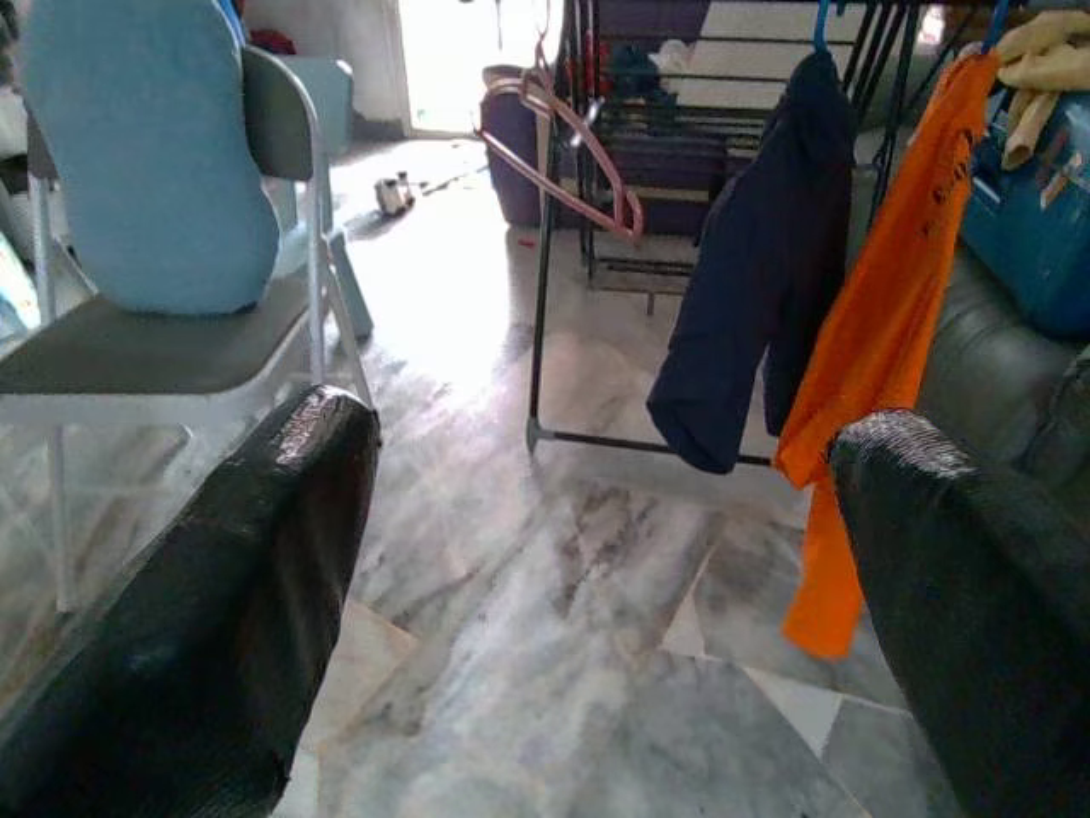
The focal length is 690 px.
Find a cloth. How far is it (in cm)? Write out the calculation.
Pixel: (869, 358)
Edge pixels: (790, 639), (936, 85)
Apparent span = sqrt((936 - 790)**2 + (639 - 85)**2) = 573 px
True span ~ 58.5 cm
Distance = focal length * true span / apparent span = 690 * 58.5 / 573 = 70.4 cm
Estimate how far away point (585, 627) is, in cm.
103.3
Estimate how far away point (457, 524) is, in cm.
120.7
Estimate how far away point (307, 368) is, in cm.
103.3
